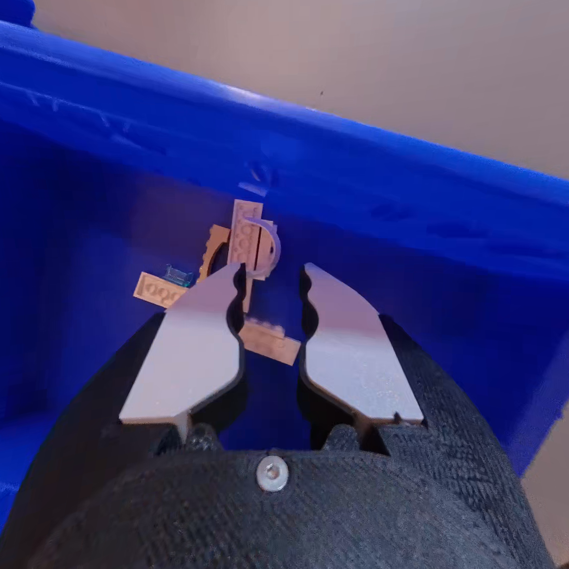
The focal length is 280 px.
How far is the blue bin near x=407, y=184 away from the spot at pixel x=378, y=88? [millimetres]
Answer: 109 millimeters
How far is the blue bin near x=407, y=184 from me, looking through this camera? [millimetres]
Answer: 73 millimeters
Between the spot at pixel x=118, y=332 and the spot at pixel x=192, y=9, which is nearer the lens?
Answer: the spot at pixel x=192, y=9
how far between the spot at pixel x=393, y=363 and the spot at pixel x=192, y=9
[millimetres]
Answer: 194 millimeters
